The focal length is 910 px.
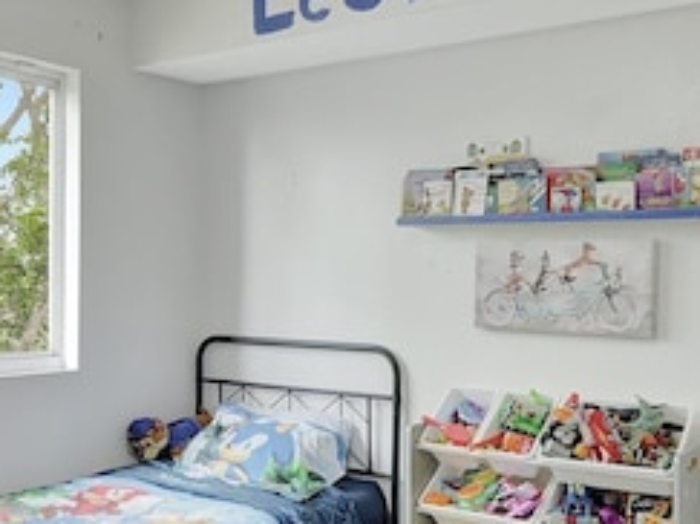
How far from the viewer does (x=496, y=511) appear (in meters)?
3.05

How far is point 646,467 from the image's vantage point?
9.14 ft

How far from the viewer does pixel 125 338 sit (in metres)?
3.90

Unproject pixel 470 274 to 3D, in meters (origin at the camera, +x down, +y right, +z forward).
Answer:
(0.06, 0.46, 3.46)

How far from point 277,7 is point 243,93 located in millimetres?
762

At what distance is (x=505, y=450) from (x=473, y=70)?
4.66 feet

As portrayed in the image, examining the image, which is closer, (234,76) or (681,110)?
(681,110)

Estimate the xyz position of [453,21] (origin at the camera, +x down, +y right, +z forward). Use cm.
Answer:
(-82, 36, 319)

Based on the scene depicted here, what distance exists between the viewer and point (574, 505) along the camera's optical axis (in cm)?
295

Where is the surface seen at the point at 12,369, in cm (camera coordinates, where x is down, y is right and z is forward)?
(44, -134, 358)

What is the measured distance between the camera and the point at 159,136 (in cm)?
410

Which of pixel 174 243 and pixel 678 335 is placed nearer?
pixel 678 335

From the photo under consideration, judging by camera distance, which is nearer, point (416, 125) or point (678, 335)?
point (678, 335)

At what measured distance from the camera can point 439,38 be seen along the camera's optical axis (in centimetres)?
342

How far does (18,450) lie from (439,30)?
2.23 metres

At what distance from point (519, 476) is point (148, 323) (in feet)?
5.86

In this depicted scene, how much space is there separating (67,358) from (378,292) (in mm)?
1315

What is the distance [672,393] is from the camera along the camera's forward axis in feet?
9.91

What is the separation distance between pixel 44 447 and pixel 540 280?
2029mm

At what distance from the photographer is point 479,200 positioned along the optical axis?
11.0ft

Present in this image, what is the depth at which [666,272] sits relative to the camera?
10.0 feet
